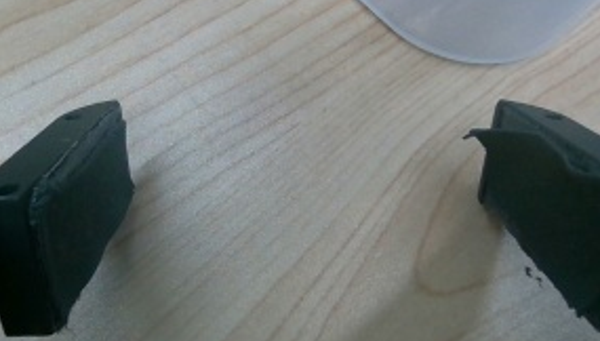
Give a pixel on the table, and its distance along the optical axis in centimeters.
(175,99), 11 cm
What distance separates the point at (344,184) from the camera (centimeters)? No need to be exact. Reply in plain English.
The distance from the camera to the point at (344,184) is 11 cm.
Looking at this photo, what's the depth of the point at (64,26) (centimeters)? No need to be exact. Reply in plain English.
The distance between the lens and the point at (64,26) is 12 cm.
